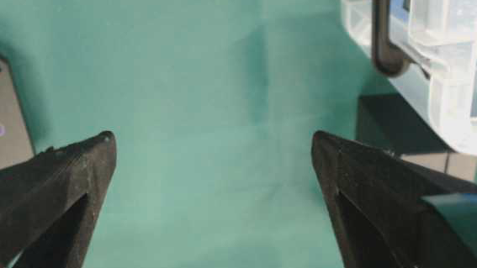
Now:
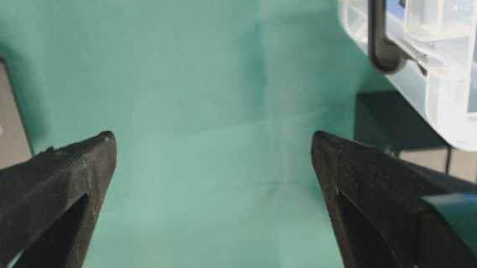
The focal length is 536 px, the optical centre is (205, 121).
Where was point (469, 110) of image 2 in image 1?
[472, 114]
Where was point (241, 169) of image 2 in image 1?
[242, 170]
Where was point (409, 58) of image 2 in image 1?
[412, 62]
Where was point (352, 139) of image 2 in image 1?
[353, 139]
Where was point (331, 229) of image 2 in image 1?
[331, 231]
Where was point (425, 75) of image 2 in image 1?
[428, 79]
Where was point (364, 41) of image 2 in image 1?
[367, 44]
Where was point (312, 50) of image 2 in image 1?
[314, 52]
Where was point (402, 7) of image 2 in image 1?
[406, 10]
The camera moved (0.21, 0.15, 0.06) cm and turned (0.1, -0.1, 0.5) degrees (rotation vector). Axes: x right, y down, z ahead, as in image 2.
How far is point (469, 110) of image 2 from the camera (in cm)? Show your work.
Match in image 1: (472, 114)
Lens distortion: small
Without the rotation = (472, 114) rotated by (-0.1, 0.1, -0.5) degrees = (473, 113)
Parallax in x = 473 - 469 = 4 px, too small to triangulate
Estimated depth ≈ 25.8 cm
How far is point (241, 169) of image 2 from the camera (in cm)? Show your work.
Match in image 1: (242, 170)
Lens distortion: small
Without the rotation = (242, 170) rotated by (-0.1, 0.1, -0.5) degrees = (243, 171)
Parallax in x = 243 - 241 = 2 px, too small to triangulate
Estimated depth ≈ 43.7 cm
